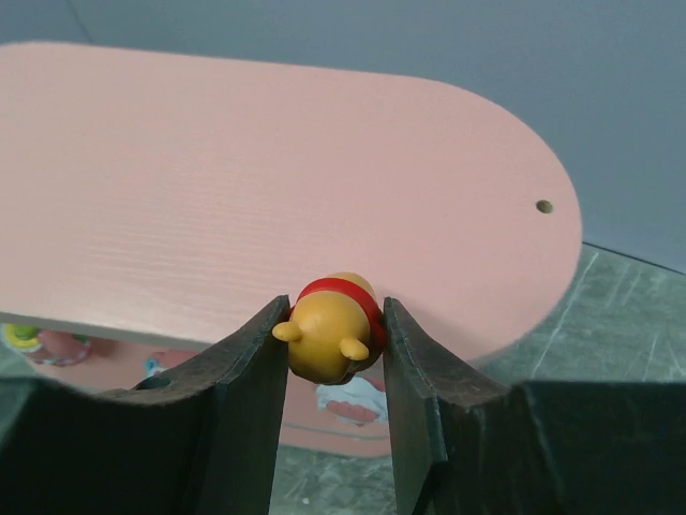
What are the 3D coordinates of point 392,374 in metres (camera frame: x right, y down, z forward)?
(0.010, 0.029, 0.103)

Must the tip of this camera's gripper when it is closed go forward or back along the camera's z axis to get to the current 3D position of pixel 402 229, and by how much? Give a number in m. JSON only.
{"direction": "forward", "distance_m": 0.046}

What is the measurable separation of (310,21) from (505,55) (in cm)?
22.5

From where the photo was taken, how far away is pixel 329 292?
0.391 ft

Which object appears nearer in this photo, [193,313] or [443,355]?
[443,355]

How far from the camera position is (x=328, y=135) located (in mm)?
224

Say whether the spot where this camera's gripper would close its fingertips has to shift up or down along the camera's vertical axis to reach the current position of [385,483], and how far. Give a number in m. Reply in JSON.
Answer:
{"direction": "down", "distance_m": 0.231}

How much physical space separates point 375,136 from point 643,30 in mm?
320

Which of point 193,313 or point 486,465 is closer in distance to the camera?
point 486,465

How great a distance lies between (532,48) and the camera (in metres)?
0.422

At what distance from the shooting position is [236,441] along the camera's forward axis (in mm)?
79

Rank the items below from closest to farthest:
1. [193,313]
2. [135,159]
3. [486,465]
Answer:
[486,465] < [193,313] < [135,159]

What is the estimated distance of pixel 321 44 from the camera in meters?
0.511

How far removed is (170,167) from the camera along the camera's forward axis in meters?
0.212

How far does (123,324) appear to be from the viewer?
0.559 ft

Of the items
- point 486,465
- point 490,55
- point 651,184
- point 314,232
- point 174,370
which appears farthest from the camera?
point 651,184

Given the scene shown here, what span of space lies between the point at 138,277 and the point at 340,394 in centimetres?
14.2

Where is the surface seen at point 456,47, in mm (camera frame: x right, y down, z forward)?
(113, -224, 451)

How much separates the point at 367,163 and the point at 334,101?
4.9 cm

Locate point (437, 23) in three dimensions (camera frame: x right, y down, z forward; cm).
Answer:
(9.0, -24.2, 43.6)

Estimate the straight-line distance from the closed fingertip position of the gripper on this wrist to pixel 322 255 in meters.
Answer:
0.044

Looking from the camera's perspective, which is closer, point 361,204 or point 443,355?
point 443,355

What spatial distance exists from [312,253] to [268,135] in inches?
3.02

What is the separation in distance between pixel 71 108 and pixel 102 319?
0.445ft

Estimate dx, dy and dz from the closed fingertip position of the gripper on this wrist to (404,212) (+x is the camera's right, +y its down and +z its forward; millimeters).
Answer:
(31, -39, 51)

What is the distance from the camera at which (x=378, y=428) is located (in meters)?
0.301

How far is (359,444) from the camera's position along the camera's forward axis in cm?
45.3
